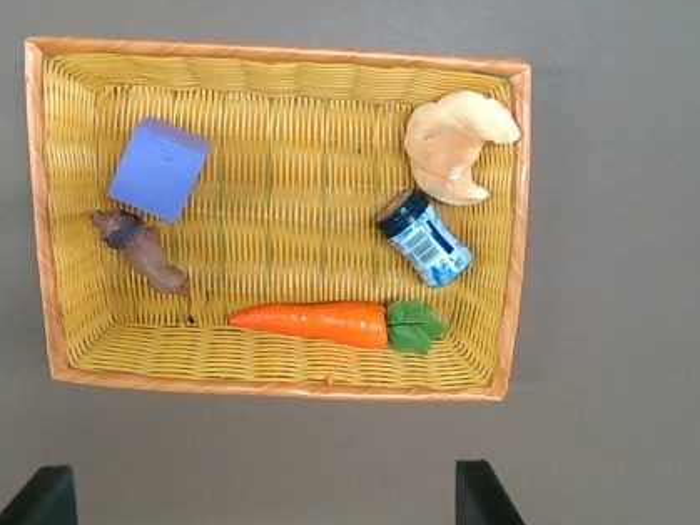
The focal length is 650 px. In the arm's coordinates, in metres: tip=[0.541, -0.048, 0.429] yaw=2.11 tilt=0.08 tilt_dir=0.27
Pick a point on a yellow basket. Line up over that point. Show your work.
Yellow basket: pixel (301, 126)
Where the gripper would land: (305, 210)
Offset right in the picture ≈ -0.002 m
Offset up in the picture ≈ 0.075 m
Picture right, in the arm's axes = (cos(yaw), sin(yaw)) = (cos(2.11), sin(2.11)) = (-0.513, 0.858)
Picture up, in the arm's axes = (-sin(yaw), cos(yaw)) = (-0.858, -0.513)
Move = offset right × picture right + offset up × picture up = -0.002 × (-0.513, 0.858) + 0.075 × (-0.858, -0.513) = (-0.063, -0.040) m
Goal = tip + move = (0.541, -0.048) + (-0.063, -0.040) = (0.478, -0.088) m
Length of the move = √((-0.063)² + (-0.040)²) = 0.075 m
Already lined up (within 0.02 m)? 0.075 ≥ 0.02, so no
